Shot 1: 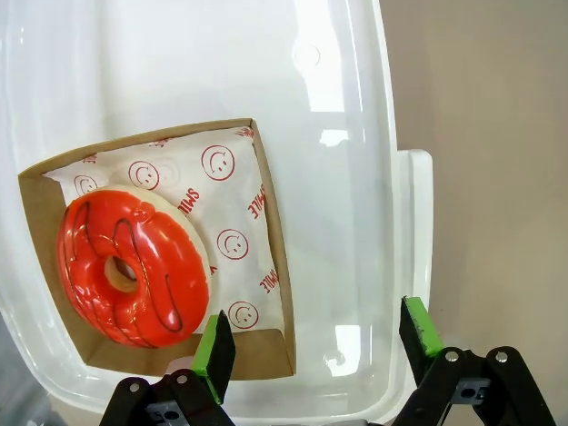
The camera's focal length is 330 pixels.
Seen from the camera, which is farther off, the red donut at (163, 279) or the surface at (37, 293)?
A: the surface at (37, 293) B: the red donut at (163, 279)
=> A
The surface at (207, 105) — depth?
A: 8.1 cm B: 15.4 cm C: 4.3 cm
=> B
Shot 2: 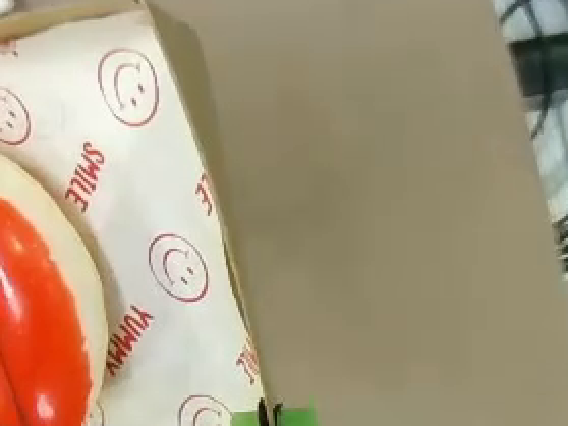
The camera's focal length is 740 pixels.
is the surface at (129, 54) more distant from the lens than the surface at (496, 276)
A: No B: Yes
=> A
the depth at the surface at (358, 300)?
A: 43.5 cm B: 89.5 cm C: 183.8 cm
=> A
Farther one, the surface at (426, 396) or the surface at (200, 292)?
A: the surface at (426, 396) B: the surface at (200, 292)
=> A
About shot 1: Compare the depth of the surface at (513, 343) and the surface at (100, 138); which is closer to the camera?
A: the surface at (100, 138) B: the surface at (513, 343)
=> A
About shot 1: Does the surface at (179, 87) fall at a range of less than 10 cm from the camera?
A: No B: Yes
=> A
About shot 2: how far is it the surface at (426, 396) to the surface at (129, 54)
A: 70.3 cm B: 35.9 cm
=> B
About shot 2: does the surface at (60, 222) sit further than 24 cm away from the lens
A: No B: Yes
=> A
